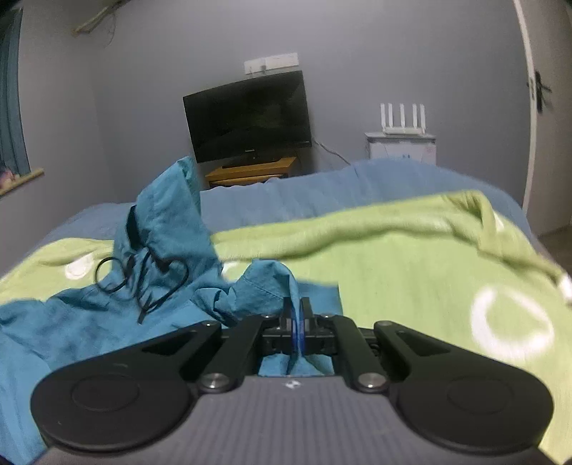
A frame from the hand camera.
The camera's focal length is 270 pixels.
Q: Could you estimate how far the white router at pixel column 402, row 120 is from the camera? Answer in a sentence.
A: The white router at pixel column 402, row 120 appears at a camera distance of 55.7 in.
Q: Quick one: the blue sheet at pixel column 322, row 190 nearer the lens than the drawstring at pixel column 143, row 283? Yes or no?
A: No.
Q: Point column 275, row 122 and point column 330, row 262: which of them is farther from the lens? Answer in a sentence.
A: Given point column 275, row 122 and point column 330, row 262, the farther one from the lens is point column 275, row 122.
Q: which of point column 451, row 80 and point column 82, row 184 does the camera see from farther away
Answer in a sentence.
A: In terms of distance to the camera, between point column 451, row 80 and point column 82, row 184 the larger belongs to point column 82, row 184.
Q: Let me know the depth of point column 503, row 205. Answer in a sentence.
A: Measured from the camera, point column 503, row 205 is 16.5 in away.
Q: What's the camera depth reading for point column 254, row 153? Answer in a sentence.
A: The distance from the camera to point column 254, row 153 is 63.2 in.
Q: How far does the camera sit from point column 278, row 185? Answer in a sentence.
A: Point column 278, row 185 has a depth from the camera of 29.8 in.
